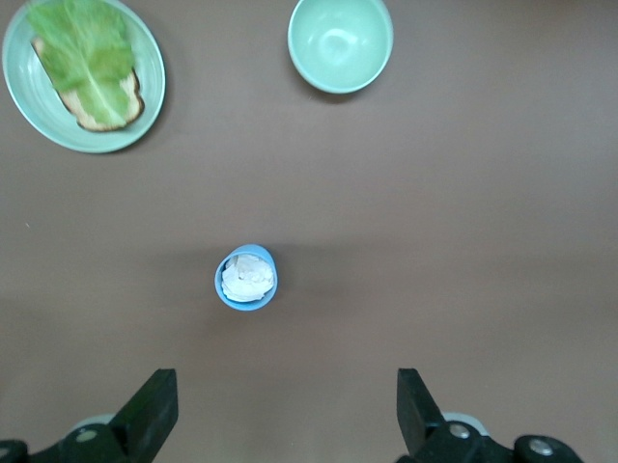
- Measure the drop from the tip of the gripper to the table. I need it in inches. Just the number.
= 16.3
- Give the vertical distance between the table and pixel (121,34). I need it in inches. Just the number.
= 1.1
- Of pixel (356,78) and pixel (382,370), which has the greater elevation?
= pixel (356,78)
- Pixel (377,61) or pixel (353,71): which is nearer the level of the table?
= pixel (353,71)
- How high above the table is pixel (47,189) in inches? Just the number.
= 0.0
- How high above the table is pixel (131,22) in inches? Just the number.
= 0.8
